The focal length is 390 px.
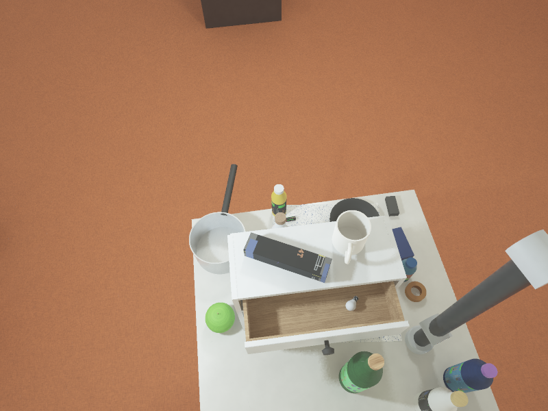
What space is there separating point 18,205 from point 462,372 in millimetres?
2283

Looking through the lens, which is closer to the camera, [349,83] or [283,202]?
[283,202]

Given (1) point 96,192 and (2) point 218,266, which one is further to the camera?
(1) point 96,192

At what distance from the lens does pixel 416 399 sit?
3.283 ft

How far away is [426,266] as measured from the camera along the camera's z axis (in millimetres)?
1203

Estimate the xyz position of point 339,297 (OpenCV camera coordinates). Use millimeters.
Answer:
(158, 223, 941)

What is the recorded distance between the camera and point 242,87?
2.605 m

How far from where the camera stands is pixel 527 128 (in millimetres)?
2394

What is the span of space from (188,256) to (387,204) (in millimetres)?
1114

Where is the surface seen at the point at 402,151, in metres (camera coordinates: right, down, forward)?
(0.767, -0.325, 2.321)

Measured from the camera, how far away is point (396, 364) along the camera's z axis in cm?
106.4

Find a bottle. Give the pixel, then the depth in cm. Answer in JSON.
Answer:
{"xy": [279, 200], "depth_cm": 120.1}

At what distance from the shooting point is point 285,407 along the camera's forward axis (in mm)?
1015

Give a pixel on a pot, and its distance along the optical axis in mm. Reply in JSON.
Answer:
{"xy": [216, 233], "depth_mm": 1264}

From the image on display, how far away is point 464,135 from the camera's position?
7.790 feet

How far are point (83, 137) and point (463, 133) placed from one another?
234.0cm

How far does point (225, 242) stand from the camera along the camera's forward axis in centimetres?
124.8

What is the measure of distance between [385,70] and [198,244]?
2.032 meters

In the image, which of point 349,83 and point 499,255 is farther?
point 349,83
